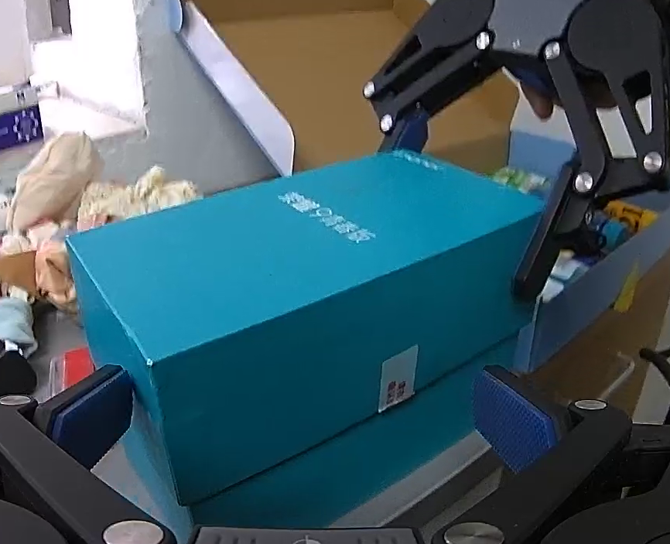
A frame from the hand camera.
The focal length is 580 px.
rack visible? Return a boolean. False
